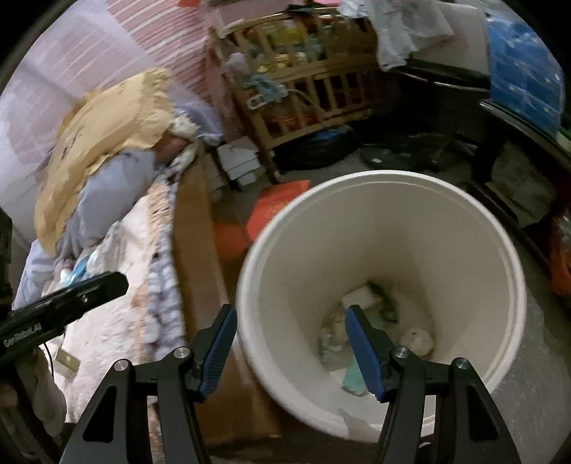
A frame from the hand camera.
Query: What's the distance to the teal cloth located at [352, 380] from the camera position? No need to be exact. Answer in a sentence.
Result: I'd say 28 centimeters.
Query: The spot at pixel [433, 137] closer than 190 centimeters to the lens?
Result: Yes
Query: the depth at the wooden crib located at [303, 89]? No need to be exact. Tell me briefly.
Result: Approximately 79 centimeters.
